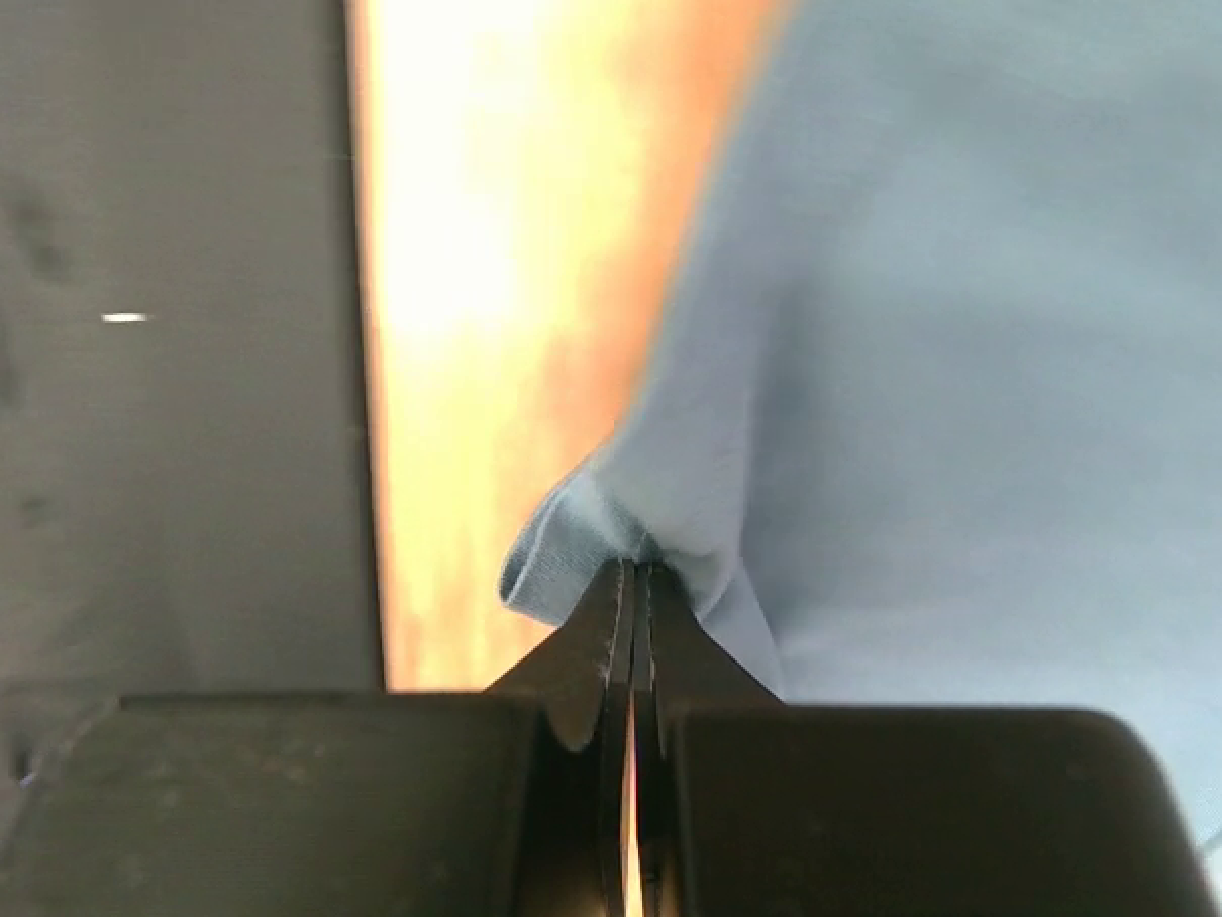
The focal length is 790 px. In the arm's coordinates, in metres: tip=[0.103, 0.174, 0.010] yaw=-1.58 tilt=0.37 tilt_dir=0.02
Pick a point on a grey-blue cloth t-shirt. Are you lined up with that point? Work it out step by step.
Grey-blue cloth t-shirt: at (954, 443)
Where the gripper would land: (635, 570)
Error right in the image ≈ 0.057 m
Error up in the image ≈ 0.028 m
Image right, in the arm's axes = (cos(yaw), sin(yaw)) = (cos(-1.58), sin(-1.58)) = (-0.009, -1.000)
Image up, in the arm's axes = (-sin(yaw), cos(yaw)) = (1.000, -0.009)
Move = error right * image right + error up * image up = 0.057 * (-0.009, -1.000) + 0.028 * (1.000, -0.009) = (0.027, -0.057) m
Goal = tip + move = (0.103, 0.174) + (0.027, -0.057) = (0.130, 0.117) m
Length of the move = sqrt(0.027^2 + (-0.057)^2) = 0.063 m
Lined up (within 0.02 m)? 0.063 >= 0.02, so no
